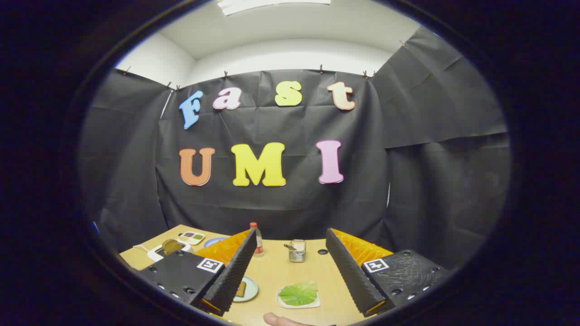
How far away does pixel (188, 136) sit from the point where this was shot? (Unit: centimetres)
Answer:
90.9
What's the range from the camera to pixel (360, 202)? (Unit: centimetres)
Answer:
90.1
Between pixel (346, 144) and pixel (188, 136), how far is it? (Unit: centimetres)
Answer:
119.6
Along the viewing direction, how far away is pixel (343, 214)? (Unit: centimetres)
Answer:
93.0
I'd like the distance from the camera to pixel (346, 144). (Unit: centimetres)
Answer:
91.7
